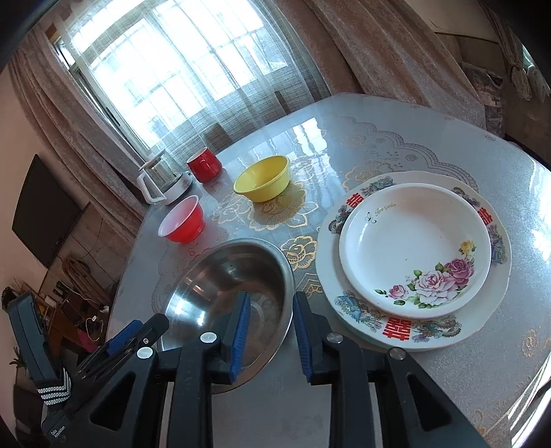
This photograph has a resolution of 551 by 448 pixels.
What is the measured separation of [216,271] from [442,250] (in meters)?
0.260

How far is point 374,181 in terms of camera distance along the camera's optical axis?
224mm

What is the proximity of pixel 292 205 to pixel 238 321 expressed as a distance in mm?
270

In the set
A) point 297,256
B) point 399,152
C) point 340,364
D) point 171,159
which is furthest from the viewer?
point 171,159

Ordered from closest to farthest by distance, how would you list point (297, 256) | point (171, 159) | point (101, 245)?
point (297, 256) < point (171, 159) < point (101, 245)

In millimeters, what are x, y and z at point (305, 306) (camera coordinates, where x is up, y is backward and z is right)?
(-32, -99, 17)

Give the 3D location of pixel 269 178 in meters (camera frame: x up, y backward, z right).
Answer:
(0.127, -0.420, -0.002)

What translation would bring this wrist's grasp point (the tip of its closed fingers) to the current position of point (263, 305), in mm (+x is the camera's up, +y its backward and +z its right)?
(-38, -108, -9)

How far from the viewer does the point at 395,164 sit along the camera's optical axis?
0.284 metres

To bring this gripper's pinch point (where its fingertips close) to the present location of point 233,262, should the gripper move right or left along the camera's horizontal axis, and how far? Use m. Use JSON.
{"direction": "left", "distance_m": 0.046}

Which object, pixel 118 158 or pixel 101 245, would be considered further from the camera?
pixel 101 245

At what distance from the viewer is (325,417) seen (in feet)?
0.417

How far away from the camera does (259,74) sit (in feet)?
2.686

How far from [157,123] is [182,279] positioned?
105.7 cm

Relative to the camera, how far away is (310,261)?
24.8 cm

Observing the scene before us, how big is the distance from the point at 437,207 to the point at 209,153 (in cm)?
58.7

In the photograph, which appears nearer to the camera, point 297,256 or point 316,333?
point 316,333

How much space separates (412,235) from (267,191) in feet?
0.775

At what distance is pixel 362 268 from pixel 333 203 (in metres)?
0.140

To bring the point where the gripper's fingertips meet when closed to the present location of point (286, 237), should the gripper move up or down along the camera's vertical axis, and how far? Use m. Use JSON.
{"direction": "up", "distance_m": 0.041}

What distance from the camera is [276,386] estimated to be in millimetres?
166

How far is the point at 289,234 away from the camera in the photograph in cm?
29.7

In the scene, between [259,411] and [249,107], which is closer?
[259,411]

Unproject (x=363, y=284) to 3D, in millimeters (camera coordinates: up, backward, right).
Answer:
(-36, -161, 77)

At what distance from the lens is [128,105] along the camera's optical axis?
78.9 centimetres

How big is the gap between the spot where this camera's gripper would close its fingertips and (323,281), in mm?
65

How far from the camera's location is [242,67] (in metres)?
0.782
